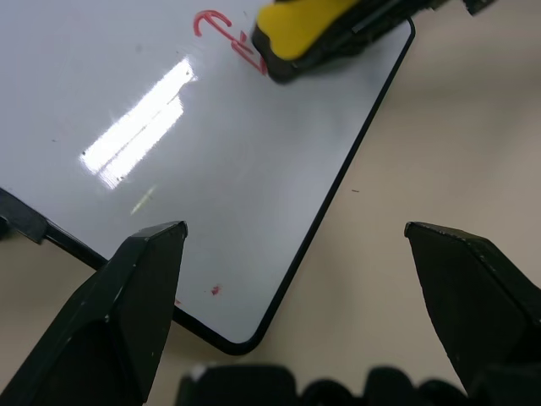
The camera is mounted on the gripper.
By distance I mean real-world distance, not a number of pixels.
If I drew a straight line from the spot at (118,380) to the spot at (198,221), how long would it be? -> 8.5 cm
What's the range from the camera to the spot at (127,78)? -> 14.1 cm
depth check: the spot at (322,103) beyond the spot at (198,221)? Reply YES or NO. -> YES
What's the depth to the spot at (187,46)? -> 15.9 cm
